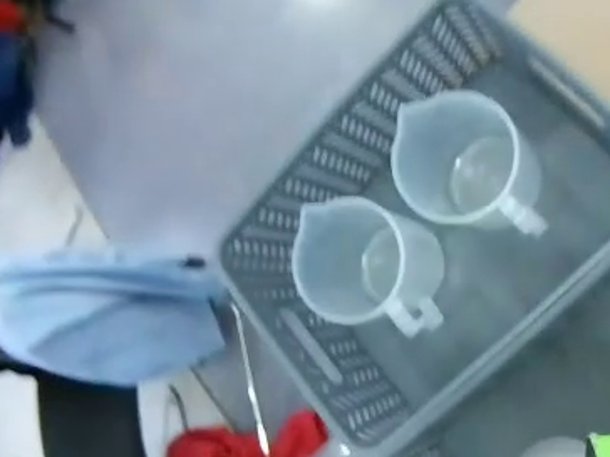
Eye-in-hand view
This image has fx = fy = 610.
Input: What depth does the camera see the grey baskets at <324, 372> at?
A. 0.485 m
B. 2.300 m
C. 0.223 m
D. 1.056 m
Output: A
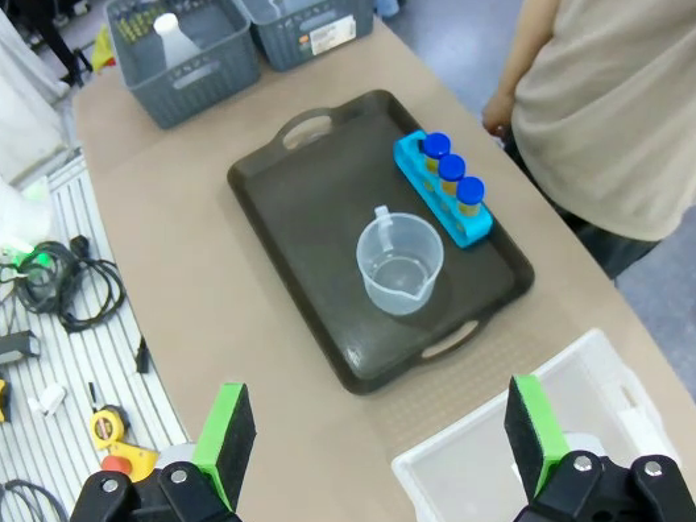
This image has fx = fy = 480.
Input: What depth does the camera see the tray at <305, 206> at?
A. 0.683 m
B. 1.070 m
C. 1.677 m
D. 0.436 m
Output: A
